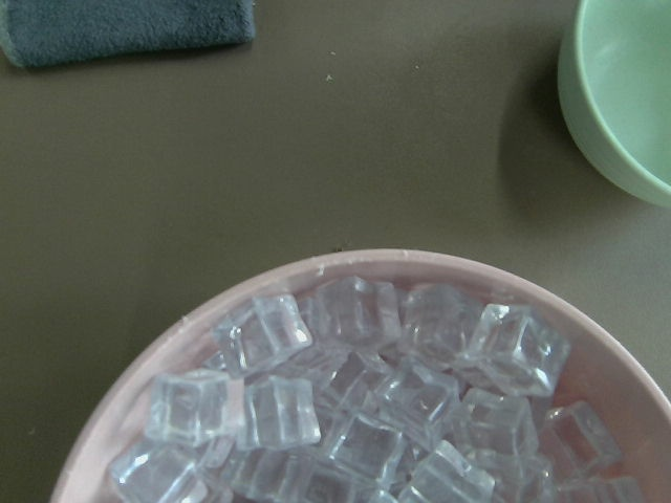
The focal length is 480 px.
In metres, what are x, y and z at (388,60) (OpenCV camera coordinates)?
(0.027, -0.099, 0.253)

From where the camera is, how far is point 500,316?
0.515 feet

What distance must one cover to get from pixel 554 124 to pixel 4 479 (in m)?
0.324

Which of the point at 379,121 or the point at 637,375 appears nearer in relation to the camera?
the point at 637,375

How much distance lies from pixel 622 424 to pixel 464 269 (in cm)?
7.0

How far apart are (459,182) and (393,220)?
39 mm

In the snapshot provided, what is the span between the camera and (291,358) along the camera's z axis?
0.174m

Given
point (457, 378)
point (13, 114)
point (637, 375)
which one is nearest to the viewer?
point (637, 375)

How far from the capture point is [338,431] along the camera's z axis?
190mm

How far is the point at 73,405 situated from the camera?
234 mm

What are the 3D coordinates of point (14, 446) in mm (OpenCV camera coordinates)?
(-155, 95, 232)

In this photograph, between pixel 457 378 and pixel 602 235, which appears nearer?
pixel 457 378

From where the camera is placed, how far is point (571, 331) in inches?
5.72

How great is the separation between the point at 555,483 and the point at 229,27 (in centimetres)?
24.3

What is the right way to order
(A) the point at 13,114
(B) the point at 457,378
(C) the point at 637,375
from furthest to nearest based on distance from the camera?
(A) the point at 13,114 → (B) the point at 457,378 → (C) the point at 637,375

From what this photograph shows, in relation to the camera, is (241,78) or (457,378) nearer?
(457,378)

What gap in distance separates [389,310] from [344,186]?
0.320ft

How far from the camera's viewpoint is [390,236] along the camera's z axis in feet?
0.808

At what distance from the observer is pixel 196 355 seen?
157 millimetres

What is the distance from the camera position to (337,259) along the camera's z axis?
0.491 ft

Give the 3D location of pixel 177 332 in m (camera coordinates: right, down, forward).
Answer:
(-0.047, 0.025, 0.144)

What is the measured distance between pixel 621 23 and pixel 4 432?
1.178 feet

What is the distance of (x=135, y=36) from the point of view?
0.779 feet
